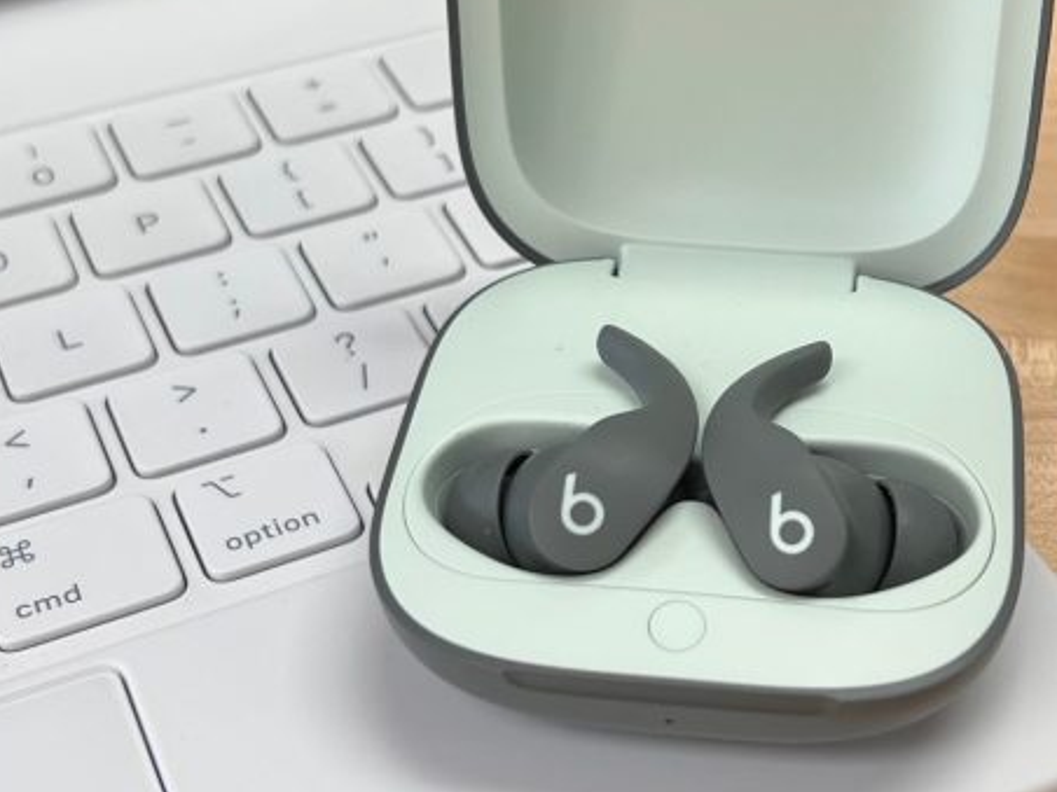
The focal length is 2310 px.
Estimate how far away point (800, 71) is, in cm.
23.6
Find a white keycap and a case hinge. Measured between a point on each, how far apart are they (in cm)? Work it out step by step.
White keycap: at (76, 573), depth ≈ 22.7 cm
Case hinge: at (737, 267), depth ≈ 23.4 cm
Gap across the image ≈ 7.2 cm
Depth gap = 23.4 − 22.7 = 0.7 cm
Distance = √(gap across the image² + depth gap²) = √(7.2² + 0.7²) = 7.2 cm
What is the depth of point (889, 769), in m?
0.210
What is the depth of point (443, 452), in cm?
21.6
